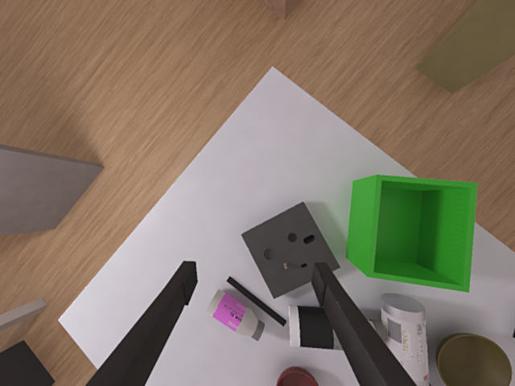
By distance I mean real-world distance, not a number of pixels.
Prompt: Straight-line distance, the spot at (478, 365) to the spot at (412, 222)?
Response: around 26cm

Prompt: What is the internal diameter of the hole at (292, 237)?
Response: around 2cm

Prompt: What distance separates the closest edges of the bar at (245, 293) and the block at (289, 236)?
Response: around 3cm

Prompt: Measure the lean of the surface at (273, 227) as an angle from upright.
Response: around 90 degrees

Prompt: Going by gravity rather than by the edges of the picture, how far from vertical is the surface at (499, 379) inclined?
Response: around 29 degrees

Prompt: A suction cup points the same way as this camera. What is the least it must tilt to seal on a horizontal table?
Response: around 8 degrees

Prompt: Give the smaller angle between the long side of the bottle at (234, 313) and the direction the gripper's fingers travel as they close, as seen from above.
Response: around 28 degrees

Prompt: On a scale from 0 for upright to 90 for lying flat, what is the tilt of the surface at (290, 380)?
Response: around 90 degrees

